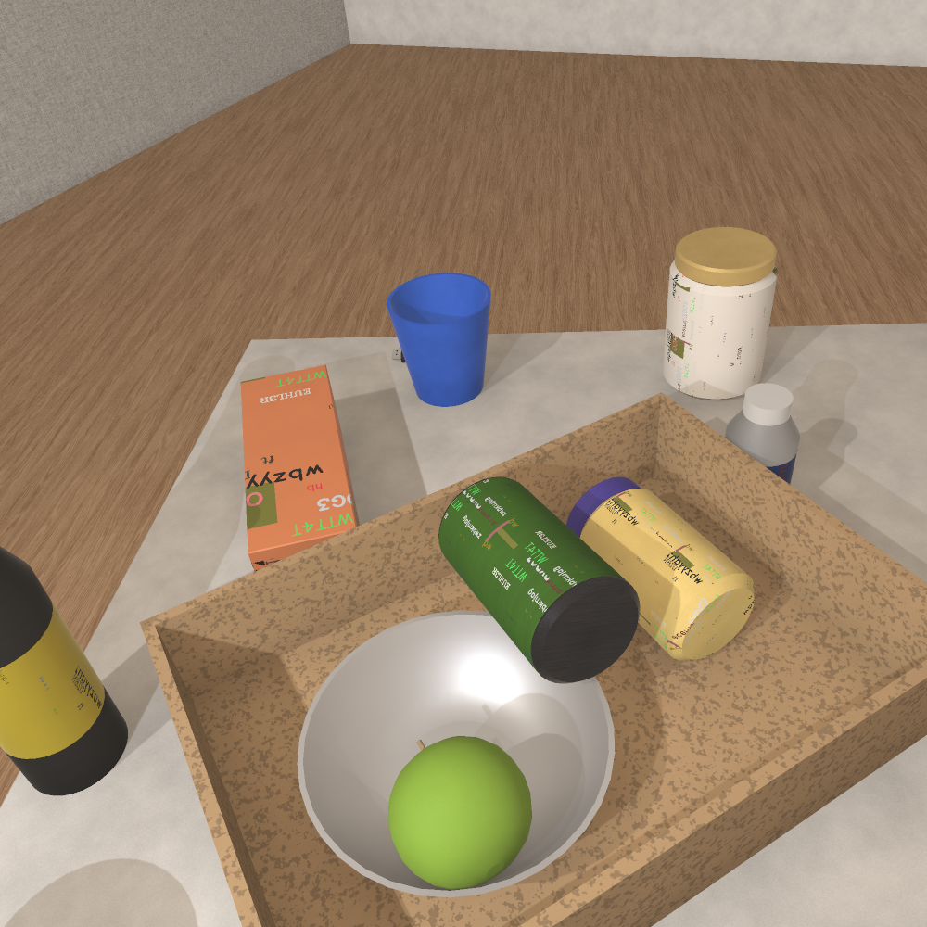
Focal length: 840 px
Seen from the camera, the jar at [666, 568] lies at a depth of 19.5 in.
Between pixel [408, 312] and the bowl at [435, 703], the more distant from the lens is pixel [408, 312].
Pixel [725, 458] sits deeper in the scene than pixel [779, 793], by 6.5 in.
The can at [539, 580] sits 16.9 in from the camera.
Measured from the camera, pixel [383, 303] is 86.5 in away.
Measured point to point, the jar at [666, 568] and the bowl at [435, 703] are 6.2 in apart.
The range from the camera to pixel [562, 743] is 18.4 in.
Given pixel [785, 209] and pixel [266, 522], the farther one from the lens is pixel [785, 209].
